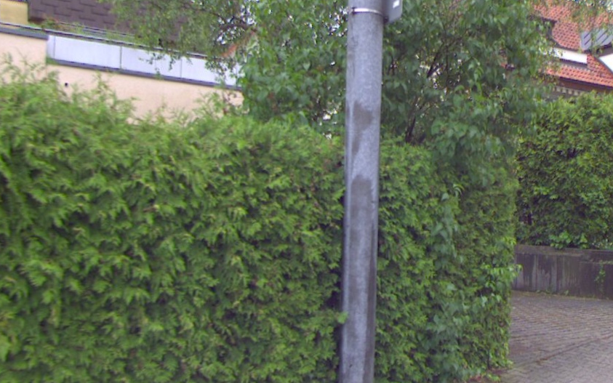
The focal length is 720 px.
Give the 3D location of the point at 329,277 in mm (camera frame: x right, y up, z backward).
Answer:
(164, -577, -5004)

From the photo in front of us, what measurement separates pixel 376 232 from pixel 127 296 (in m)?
1.93

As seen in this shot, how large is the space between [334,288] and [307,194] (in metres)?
0.68

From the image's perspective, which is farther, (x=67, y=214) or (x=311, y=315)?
(x=311, y=315)

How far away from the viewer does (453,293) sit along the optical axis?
5838 mm

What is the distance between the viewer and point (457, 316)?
5.35m

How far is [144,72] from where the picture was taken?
14254 millimetres

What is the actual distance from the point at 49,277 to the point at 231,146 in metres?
1.30

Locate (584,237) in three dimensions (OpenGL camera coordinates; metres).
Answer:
(4.98, -0.78, -12.63)

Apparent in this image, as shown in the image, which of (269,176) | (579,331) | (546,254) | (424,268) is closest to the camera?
(269,176)

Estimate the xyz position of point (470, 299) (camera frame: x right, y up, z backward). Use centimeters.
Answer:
(140, -88, -604)

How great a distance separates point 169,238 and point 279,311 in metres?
0.98

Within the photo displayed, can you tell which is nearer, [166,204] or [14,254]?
[14,254]

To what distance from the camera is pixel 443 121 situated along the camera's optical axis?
5.88 metres

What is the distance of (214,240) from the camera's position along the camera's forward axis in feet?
14.2

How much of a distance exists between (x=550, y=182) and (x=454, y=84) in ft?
24.7

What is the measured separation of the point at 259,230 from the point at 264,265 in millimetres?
236

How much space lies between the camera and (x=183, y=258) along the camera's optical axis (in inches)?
164

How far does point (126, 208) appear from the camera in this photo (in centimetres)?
393

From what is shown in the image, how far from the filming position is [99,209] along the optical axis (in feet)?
12.6

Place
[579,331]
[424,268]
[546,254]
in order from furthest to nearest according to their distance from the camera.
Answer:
[546,254] > [579,331] > [424,268]

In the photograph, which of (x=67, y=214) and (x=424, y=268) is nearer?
(x=67, y=214)

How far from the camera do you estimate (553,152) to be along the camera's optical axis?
1312cm
